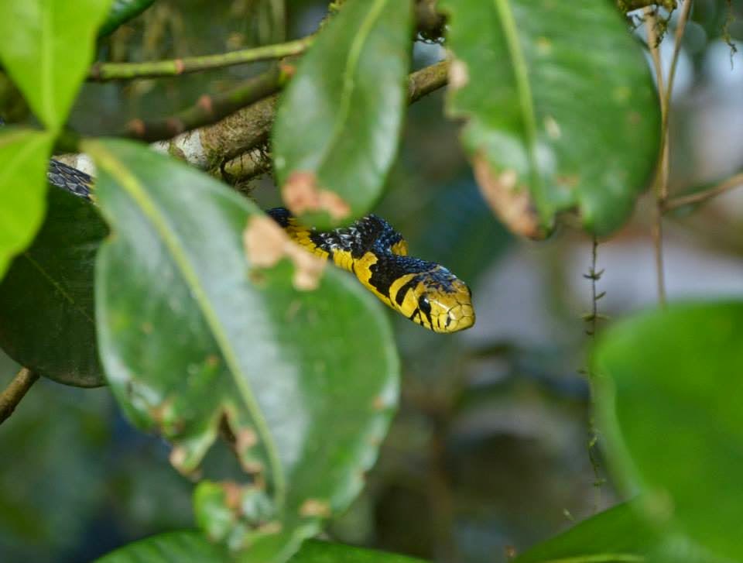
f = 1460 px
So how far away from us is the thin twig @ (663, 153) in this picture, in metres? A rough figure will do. Approx. 0.90 m
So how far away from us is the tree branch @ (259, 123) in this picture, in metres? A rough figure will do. Approx. 0.89 m
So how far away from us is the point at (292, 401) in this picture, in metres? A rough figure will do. Approx. 0.56 m
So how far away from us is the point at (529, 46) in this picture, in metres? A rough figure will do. Approx. 0.58 m
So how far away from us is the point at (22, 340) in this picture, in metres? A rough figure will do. Approx. 0.71 m
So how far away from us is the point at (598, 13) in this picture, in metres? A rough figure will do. Approx. 0.58 m
